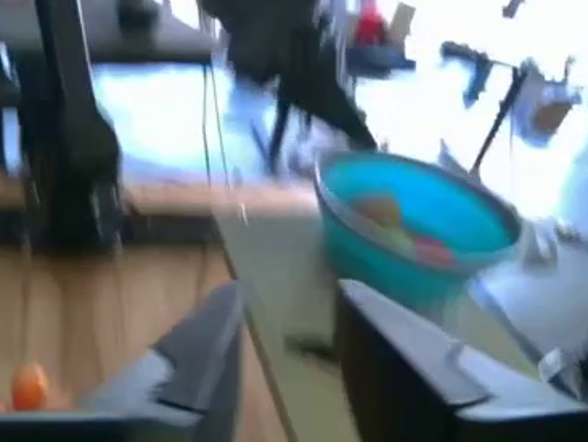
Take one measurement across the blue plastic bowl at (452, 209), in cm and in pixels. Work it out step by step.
True size ≈ 14.8 cm
Edge pixels: (316, 189), (490, 266)
Size in the image = √((490 - 316)² + (266 - 189)²) = 190 px
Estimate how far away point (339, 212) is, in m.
0.417
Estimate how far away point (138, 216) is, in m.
0.736
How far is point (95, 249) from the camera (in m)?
0.666
